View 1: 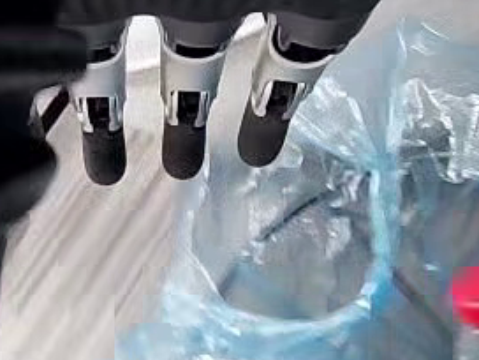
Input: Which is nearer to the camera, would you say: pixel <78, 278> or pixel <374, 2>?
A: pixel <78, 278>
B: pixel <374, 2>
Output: B: pixel <374, 2>
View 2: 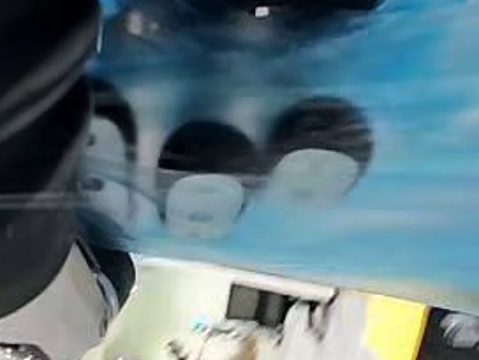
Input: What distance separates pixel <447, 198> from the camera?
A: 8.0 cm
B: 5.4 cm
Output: A: 8.0 cm
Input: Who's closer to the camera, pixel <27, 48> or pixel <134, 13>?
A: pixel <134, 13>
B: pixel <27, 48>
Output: B: pixel <27, 48>
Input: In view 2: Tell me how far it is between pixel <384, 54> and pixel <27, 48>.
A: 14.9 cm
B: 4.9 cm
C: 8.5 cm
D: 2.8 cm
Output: B: 4.9 cm
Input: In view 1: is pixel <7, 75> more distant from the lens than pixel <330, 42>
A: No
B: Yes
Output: A: No
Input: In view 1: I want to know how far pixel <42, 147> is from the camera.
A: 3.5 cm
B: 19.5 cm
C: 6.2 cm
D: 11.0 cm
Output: C: 6.2 cm
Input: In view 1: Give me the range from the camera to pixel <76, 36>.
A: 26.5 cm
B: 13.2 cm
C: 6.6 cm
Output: C: 6.6 cm
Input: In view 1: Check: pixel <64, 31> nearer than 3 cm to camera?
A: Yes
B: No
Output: B: No
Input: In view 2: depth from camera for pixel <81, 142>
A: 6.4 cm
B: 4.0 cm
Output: A: 6.4 cm
